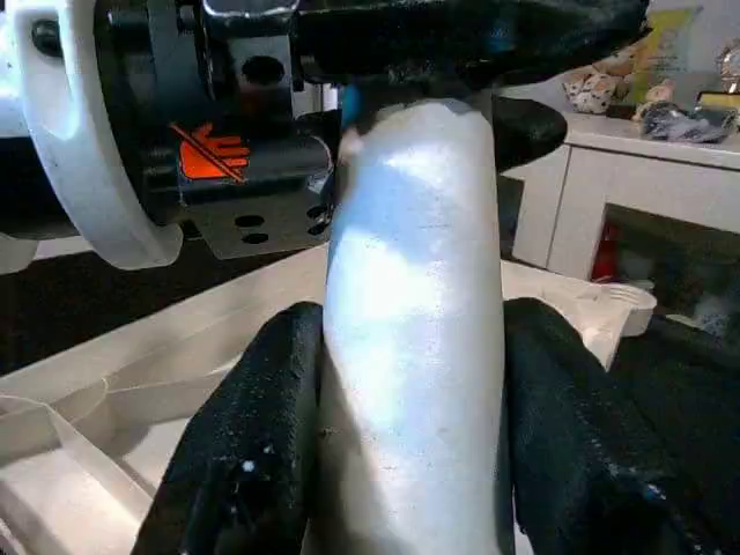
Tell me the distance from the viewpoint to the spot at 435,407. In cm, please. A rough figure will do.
8 cm
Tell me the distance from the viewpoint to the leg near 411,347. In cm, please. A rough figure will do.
8 cm
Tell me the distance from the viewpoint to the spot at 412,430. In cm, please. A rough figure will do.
8 cm
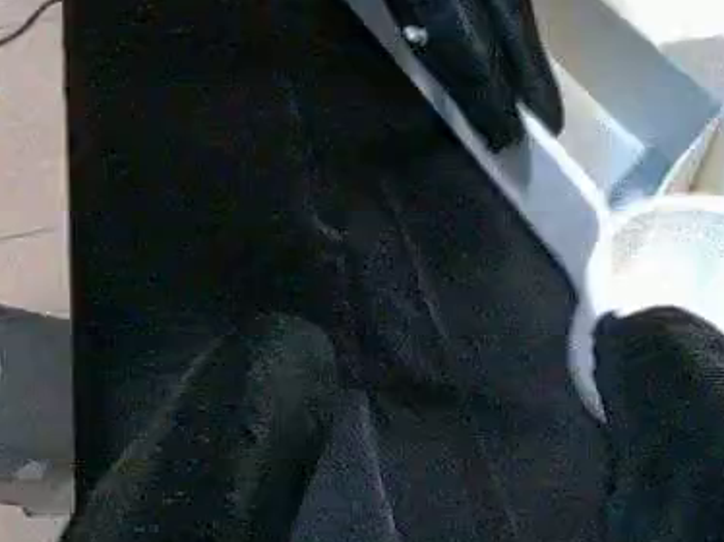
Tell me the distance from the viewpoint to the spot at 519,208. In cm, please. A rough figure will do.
22 cm
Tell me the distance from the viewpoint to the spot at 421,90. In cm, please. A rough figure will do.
26 cm
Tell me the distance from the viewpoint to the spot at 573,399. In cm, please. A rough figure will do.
18 cm
